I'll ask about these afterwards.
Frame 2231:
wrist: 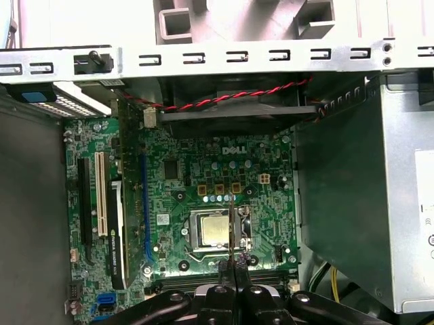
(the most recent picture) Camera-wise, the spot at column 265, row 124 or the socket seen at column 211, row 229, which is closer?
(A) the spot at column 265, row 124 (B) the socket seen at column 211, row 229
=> A
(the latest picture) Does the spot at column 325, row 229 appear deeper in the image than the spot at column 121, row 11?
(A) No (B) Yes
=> A
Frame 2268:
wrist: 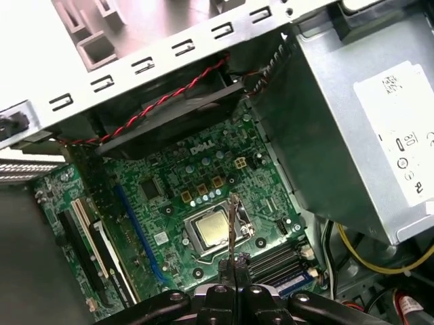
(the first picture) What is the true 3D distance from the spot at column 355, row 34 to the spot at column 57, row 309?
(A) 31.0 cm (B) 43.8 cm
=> B
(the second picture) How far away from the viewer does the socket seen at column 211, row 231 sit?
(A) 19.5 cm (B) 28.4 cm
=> B
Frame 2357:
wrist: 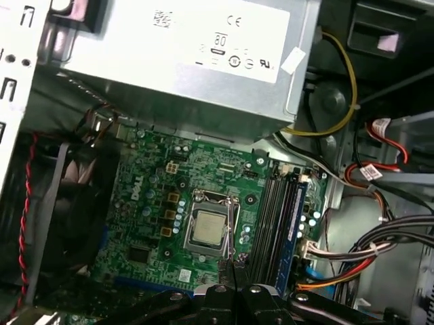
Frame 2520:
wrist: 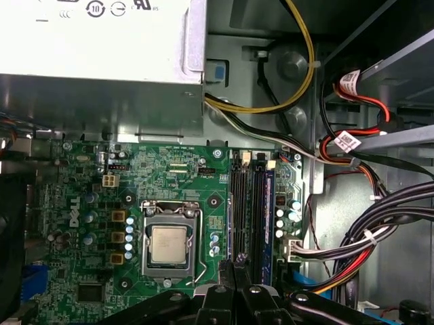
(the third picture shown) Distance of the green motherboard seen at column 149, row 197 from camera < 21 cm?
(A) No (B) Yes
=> A
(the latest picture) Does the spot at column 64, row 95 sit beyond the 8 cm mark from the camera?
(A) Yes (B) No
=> A
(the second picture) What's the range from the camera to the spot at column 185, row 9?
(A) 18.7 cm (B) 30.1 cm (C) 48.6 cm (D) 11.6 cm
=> B
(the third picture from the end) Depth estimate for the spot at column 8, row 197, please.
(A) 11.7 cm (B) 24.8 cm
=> B
